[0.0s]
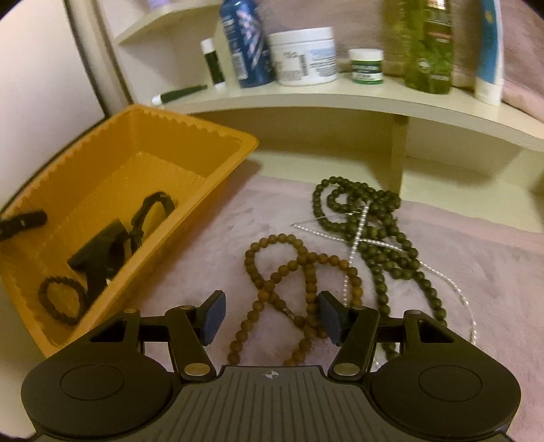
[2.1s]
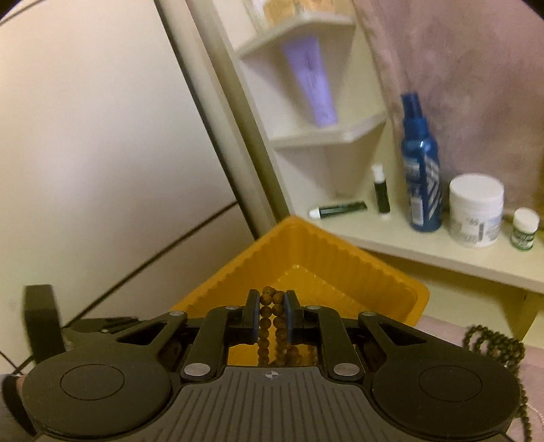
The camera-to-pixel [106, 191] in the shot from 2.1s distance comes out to thirty-eight centimetres.
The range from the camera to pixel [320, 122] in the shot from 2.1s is twenty-eight centimetres.
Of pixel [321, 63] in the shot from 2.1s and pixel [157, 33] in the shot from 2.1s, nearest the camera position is pixel [321, 63] in the shot from 2.1s.
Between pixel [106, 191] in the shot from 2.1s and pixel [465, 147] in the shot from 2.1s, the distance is fifty-three centimetres.
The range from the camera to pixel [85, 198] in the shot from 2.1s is thirty-six centimetres.
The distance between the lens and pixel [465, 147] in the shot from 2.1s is twenty centimetres.
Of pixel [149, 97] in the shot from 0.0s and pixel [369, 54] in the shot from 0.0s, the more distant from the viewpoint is pixel [149, 97] in the shot from 0.0s.
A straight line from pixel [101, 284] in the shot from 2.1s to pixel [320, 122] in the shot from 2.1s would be forty-six centimetres long.
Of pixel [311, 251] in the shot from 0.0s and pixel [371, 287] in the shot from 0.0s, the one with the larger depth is pixel [311, 251] in the shot from 0.0s.
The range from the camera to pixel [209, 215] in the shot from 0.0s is twenty-six centimetres.
